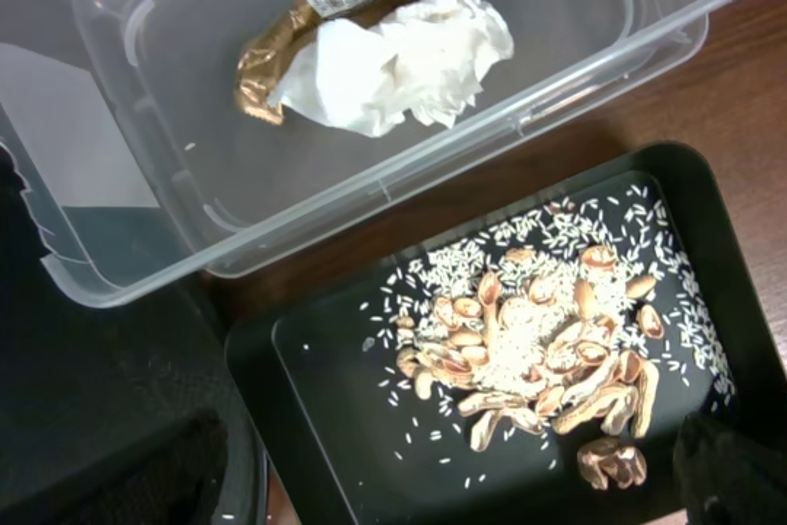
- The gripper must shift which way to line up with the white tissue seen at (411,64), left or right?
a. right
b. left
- b. left
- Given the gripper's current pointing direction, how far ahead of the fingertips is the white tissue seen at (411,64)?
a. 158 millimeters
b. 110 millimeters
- a. 158 millimeters
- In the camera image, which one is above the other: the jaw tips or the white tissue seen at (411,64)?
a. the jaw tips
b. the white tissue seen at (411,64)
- b. the white tissue seen at (411,64)
